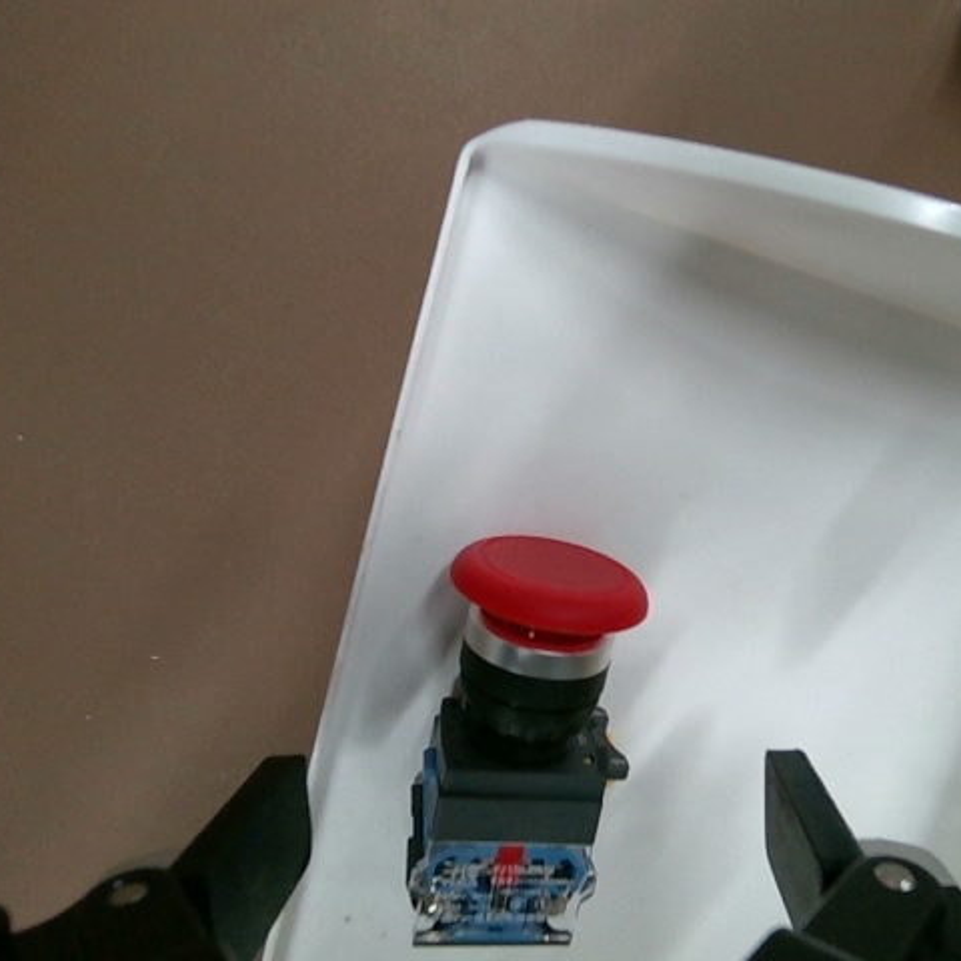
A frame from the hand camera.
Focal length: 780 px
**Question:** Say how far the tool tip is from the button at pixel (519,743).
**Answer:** 2.1 centimetres

